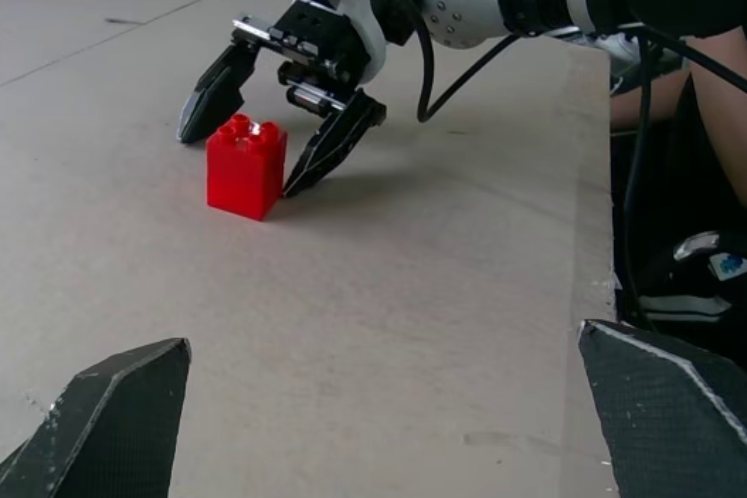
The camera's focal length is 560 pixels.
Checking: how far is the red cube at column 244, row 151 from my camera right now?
~27.1 cm
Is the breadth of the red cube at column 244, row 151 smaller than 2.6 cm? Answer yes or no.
no
